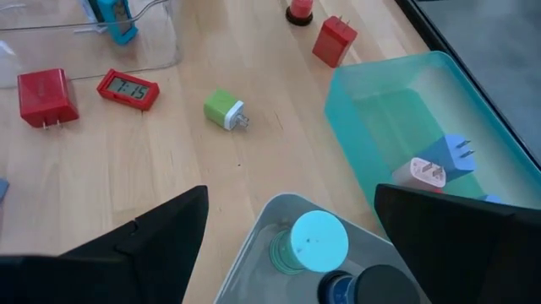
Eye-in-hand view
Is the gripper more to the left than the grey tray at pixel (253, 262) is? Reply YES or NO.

NO

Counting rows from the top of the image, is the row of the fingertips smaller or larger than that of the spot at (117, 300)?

smaller

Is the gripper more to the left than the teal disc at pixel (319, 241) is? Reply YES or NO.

YES

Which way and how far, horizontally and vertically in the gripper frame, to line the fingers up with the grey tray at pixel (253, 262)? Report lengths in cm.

2.8 to the left and 14.7 down

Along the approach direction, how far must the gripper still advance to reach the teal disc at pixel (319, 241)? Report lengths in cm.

6.8

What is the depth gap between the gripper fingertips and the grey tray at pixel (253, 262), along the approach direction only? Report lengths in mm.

124

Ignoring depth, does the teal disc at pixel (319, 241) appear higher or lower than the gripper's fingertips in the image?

lower

